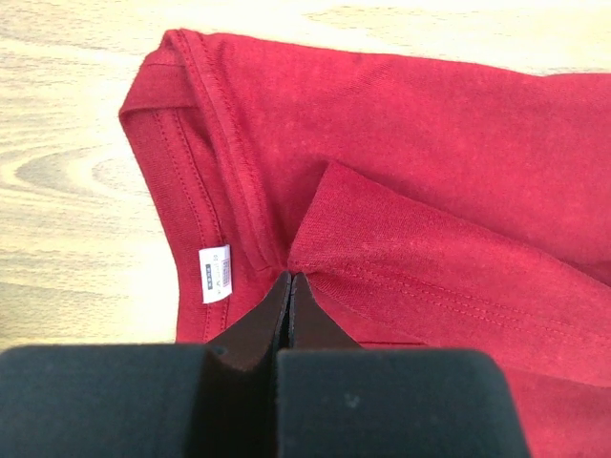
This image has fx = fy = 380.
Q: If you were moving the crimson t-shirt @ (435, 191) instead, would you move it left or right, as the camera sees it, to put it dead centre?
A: left
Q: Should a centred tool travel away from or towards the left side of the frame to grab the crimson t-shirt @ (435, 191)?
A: away from
